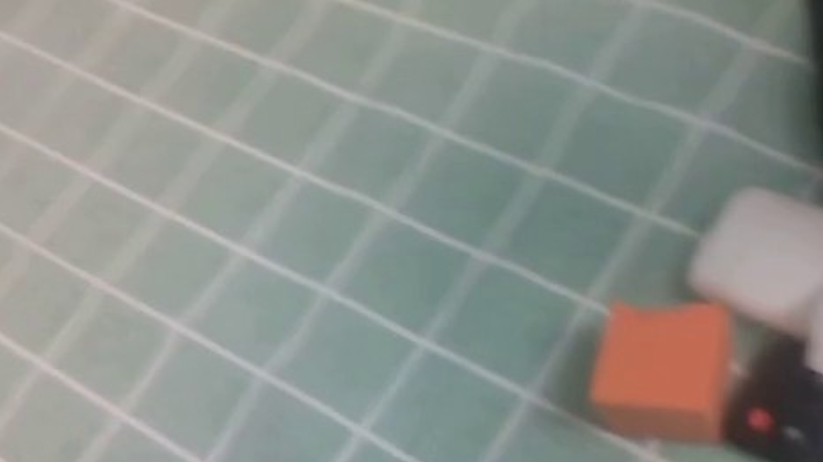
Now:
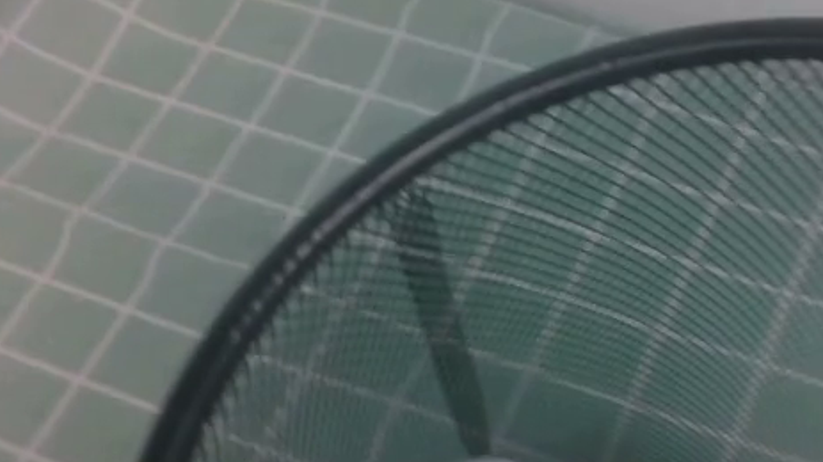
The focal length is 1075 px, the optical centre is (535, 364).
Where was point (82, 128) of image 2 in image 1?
out of view
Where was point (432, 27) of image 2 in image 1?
out of view
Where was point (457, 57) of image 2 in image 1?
out of view
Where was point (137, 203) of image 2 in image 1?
out of view
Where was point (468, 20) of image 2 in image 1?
out of view
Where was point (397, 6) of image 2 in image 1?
out of view
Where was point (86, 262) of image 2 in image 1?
out of view
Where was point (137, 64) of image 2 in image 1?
out of view
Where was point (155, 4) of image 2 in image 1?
out of view
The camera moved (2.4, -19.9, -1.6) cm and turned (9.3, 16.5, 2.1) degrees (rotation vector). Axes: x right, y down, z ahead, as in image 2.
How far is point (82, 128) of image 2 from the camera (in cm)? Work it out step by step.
Same point in image 1: out of view, so can't triangulate
Estimated depth ~ 55.4 cm
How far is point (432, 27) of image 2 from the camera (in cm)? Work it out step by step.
Same point in image 1: out of view, so can't triangulate
Estimated depth ~ 54.7 cm
